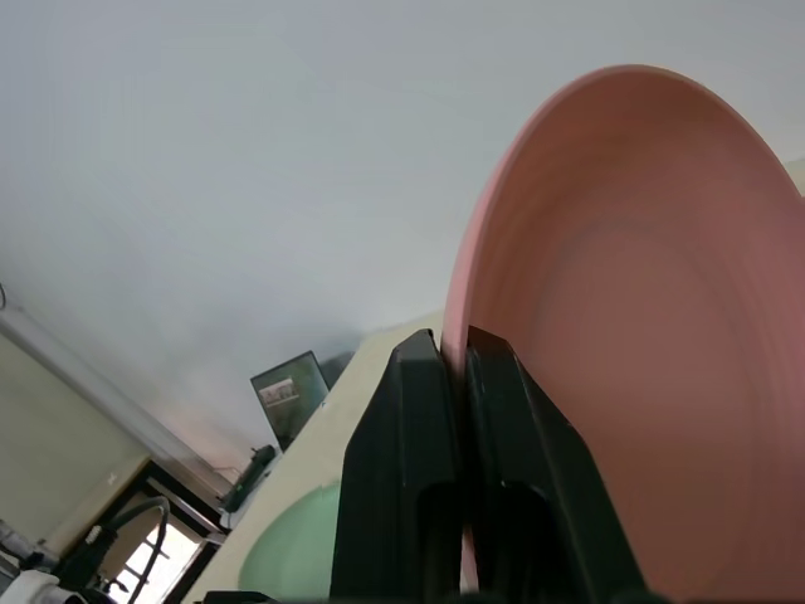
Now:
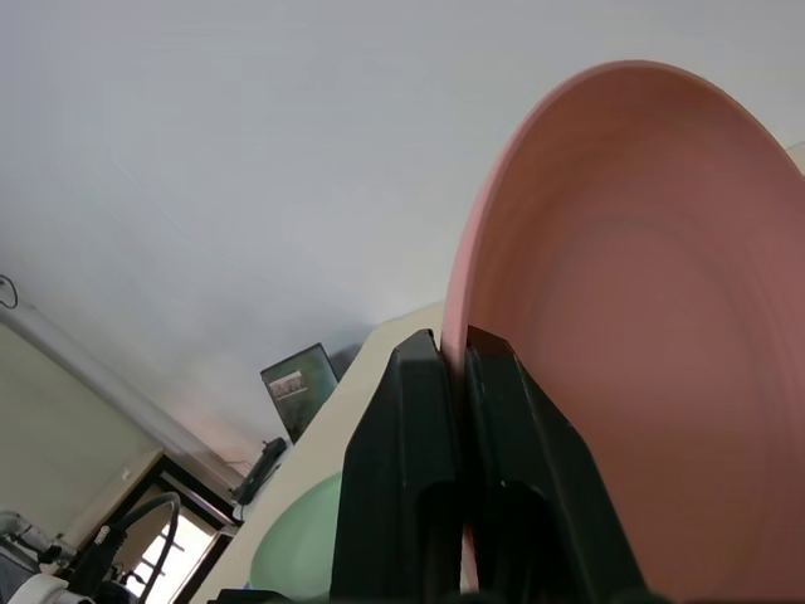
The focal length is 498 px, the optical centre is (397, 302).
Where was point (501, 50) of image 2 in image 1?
[496, 69]
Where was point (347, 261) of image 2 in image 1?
[341, 270]
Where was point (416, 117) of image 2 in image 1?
[413, 131]
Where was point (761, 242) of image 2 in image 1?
[741, 268]
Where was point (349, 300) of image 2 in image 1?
[341, 308]
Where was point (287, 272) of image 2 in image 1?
[280, 280]
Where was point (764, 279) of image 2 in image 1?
[743, 304]
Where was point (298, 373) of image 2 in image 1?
[289, 380]
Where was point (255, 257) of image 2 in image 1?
[249, 264]
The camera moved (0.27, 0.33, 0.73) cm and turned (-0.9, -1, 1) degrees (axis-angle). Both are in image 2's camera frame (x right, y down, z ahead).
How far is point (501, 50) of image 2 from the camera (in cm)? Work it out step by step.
In image 1: (496, 69)
Lens distortion: small
Without the rotation = (496, 69) rotated by (0.9, 1, -1) degrees = (502, 57)
Parallax in y = 57 - 50 = 7 px, too small to triangulate
Depth by eye ≈ 53.2 cm
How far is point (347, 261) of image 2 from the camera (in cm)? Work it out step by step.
In image 1: (341, 270)
Lens distortion: small
Without the rotation = (341, 270) rotated by (0.9, 1, -1) degrees = (349, 263)
Parallax in x = 349 - 347 = 2 px, too small to triangulate
Depth by eye ≈ 87.8 cm
